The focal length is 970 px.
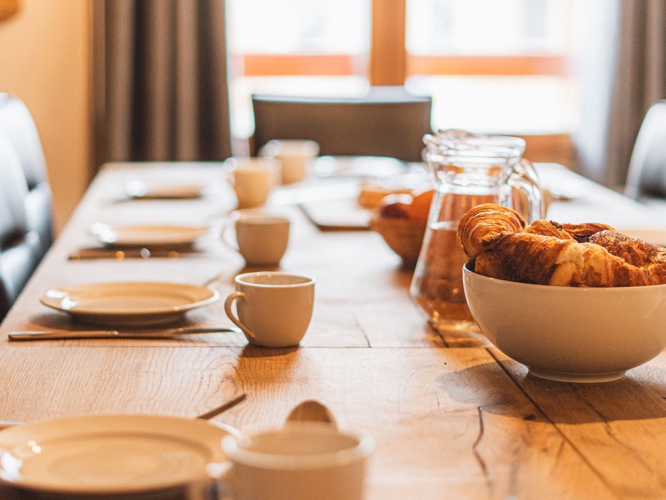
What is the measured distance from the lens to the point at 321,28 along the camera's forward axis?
12.0 feet

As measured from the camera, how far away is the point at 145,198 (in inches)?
80.2

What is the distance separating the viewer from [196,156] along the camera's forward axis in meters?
3.31

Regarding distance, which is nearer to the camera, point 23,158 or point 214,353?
point 214,353

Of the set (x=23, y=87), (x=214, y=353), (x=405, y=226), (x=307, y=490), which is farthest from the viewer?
(x=23, y=87)

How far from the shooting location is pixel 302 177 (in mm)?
2290

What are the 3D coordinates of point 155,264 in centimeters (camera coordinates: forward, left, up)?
(140, 26, -2)

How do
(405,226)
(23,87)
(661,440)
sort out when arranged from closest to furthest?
1. (661,440)
2. (405,226)
3. (23,87)

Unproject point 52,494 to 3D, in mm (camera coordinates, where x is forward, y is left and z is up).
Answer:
(588, 169, -148)

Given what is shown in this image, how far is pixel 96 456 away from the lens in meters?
0.64

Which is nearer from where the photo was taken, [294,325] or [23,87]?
[294,325]

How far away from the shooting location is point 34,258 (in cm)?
183

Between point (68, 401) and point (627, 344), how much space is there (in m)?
0.46

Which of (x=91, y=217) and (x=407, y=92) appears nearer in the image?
(x=91, y=217)

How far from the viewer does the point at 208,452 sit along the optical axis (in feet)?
2.05

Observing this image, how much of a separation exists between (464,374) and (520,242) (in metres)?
0.15

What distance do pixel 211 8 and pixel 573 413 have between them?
106 inches

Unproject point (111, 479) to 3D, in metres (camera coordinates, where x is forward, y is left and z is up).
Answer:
(0.60, 0.14, -0.14)

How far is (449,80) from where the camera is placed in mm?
3763

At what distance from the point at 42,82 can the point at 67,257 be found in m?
2.04

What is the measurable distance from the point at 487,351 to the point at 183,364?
0.98 ft

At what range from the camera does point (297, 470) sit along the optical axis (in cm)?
49

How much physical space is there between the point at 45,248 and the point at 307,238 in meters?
0.69
